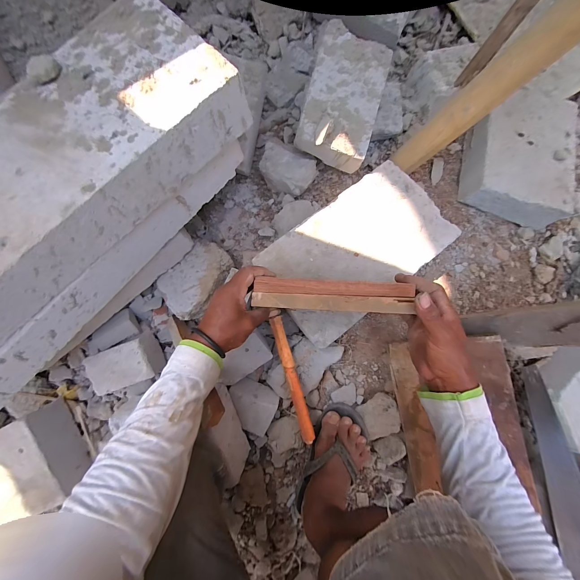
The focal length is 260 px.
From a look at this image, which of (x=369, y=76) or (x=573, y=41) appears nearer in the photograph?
(x=573, y=41)

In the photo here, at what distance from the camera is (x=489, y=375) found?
435 millimetres

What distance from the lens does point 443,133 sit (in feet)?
1.480

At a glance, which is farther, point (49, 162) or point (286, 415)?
point (286, 415)

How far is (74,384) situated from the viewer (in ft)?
1.754

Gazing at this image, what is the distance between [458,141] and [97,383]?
92.2cm

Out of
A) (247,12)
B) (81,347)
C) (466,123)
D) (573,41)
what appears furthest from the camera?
(247,12)

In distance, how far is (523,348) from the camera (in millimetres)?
586

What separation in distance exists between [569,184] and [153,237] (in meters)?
0.810

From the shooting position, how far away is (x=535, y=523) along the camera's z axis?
277 millimetres

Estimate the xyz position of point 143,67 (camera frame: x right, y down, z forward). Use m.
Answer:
(-0.172, -0.261, 0.303)

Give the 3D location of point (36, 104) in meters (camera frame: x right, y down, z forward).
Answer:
(-0.303, -0.221, 0.308)

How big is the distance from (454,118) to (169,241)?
1.692 ft

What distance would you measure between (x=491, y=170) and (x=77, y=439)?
3.236 feet

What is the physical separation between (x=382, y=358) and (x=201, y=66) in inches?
22.17

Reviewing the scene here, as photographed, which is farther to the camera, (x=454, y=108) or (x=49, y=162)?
(x=454, y=108)

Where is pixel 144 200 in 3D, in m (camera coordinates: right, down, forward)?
(-0.184, -0.113, 0.326)

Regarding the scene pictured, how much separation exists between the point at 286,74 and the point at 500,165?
503 mm

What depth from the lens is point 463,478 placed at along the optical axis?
12.05 inches

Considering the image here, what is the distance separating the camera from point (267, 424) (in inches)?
19.14

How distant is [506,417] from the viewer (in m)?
0.425

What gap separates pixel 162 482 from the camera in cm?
27.1

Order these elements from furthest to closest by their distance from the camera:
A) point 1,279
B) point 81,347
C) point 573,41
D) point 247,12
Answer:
1. point 247,12
2. point 81,347
3. point 573,41
4. point 1,279
